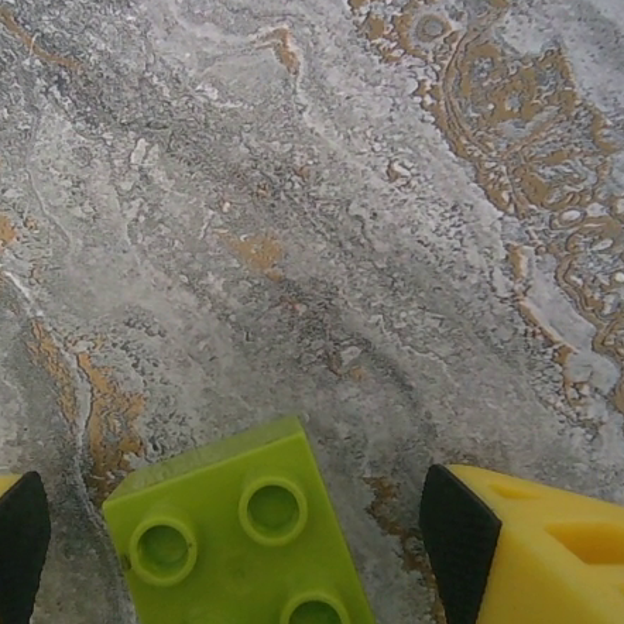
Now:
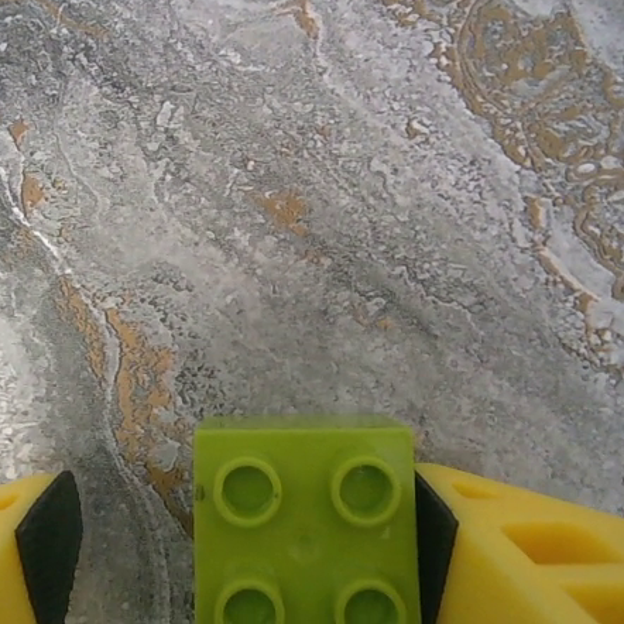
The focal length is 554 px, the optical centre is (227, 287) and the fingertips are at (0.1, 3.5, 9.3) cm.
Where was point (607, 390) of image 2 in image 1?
[583, 445]
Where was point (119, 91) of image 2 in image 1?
[92, 126]
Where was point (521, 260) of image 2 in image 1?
[500, 310]
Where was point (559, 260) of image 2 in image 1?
[539, 311]
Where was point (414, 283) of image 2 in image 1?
[390, 332]
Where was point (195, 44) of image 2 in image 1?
[171, 78]
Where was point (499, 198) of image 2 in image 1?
[480, 245]
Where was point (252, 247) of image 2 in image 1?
[225, 293]
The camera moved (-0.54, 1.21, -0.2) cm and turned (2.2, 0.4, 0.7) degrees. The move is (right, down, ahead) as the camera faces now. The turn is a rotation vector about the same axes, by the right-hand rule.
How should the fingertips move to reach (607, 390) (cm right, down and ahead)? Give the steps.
Match in image 1: (583, 445)
Lens distortion: small
Without the rotation = (583, 445) rotated by (-2.2, -0.4, -0.7) degrees = (584, 463)
Shift in y = 463 - 390 = 73 px
Pixels from centre = 463 - 287 = 176 px
Depth = (focal length * move down - pixels from centre * move ahead) / shift = (554 * 1.21 - 176 * (-0.2)) / 73 = (670.34 - (-35.2)) / 73 = 705.54 / 73 = 9.7 cm
Right of the camera = (x - centre x) * depth / focal length = (607 - 227) * 9.7 / 554 = 6.7 cm
Down from the camera = (y - centre y) * depth / focal length = (390 - 287) * 9.7 / 554 = 1.8 cm
Offset = (right, down, depth) - fingertips = (6.7, 1.8, 9.7) - (0.1, 3.5, 9.3) = (6.6, -1.7, 0.4) cm
Between the fingers? no
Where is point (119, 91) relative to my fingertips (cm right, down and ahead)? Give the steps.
Match in image 1: (92, 126)
Lens distortion: small
Without the rotation = (92, 126) rotated by (-2.2, -0.4, -0.7) degrees = (87, 150)
Shift in y = 150 - 91 = 59 px
Pixels from centre = 150 - 287 = -137 px
Depth = (focal length * move down - pixels from centre * move ahead) / shift = (554 * 1.21 - (-137) * (-0.2)) / 59 = (670.34 - 27.4) / 59 = 642.94 / 59 = 10.9 cm
Right of the camera = (x - centre x) * depth / focal length = (119 - 227) * 10.9 / 554 = -2.1 cm
Down from the camera = (y - centre y) * depth / focal length = (91 - 287) * 10.9 / 554 = -3.9 cm
Offset = (right, down, depth) - fingertips = (-2.1, -3.9, 10.9) - (0.1, 3.5, 9.3) = (-2.2, -7.4, 1.6) cm
Between the fingers? no
